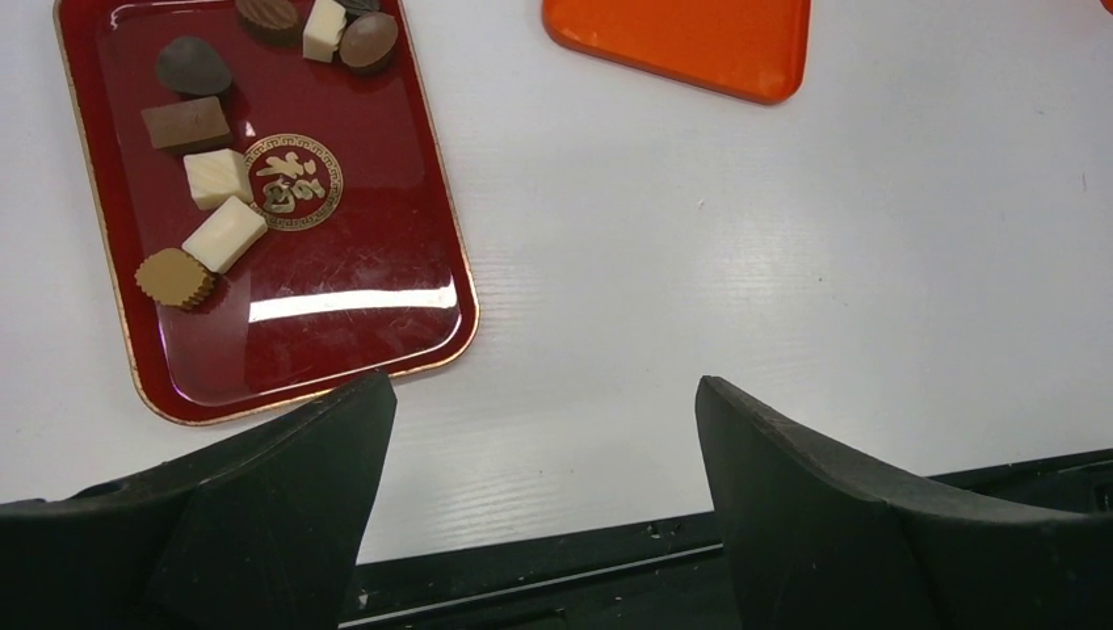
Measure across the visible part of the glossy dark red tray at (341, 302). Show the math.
Actual size ~ 16.9 cm
Opposite edges: (102, 219), (436, 145)
Size in the image = sqrt((436 - 102)**2 + (219 - 145)**2) = 342 px
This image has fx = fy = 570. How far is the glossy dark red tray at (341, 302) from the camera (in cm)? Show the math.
Depth = focal length * actual size / size in the image = 570 * 16.9 / 342 = 28.2 cm
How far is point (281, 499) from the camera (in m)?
0.090
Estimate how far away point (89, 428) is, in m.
0.278
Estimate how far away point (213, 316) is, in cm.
29.5
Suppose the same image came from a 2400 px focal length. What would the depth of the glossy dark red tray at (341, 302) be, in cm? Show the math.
Depth = focal length * actual size / size in the image = 2400 * 16.9 / 342 = 118.6 cm
